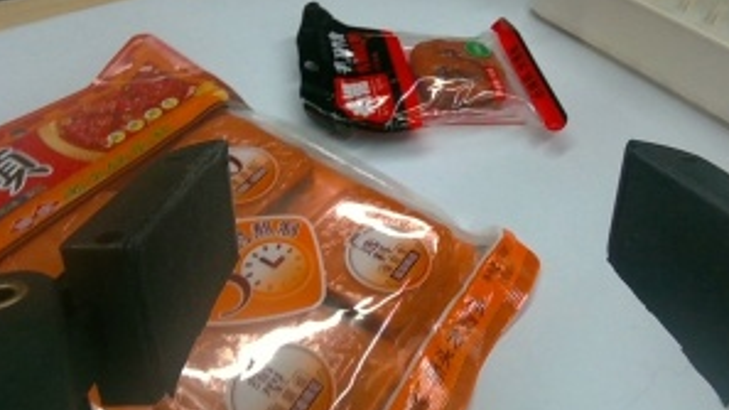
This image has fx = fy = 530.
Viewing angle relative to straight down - 42°
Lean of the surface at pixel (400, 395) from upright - 76°
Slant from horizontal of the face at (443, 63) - 4°
